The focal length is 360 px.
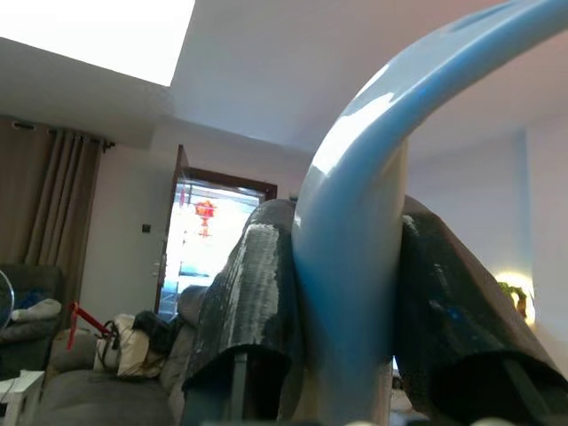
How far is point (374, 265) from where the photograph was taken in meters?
0.06

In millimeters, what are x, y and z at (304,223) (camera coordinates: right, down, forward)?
(4, 3, 65)

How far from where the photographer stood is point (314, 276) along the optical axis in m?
0.07

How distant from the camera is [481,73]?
2.74 inches

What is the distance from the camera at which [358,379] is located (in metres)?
0.07

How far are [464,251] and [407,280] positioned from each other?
1.2 centimetres

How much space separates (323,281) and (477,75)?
0.05 m

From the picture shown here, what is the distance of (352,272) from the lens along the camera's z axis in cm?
6.4

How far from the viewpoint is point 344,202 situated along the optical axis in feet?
0.20

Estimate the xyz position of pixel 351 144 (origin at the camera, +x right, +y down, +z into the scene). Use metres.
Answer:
(0.011, -0.011, 0.062)

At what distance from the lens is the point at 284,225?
72 mm

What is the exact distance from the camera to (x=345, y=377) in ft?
0.24

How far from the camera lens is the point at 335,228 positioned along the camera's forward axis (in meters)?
0.06

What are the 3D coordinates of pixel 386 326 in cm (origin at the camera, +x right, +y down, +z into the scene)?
(2.0, 2.3, 6.9)

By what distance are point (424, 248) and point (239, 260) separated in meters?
0.03

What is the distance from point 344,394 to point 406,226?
0.04 m
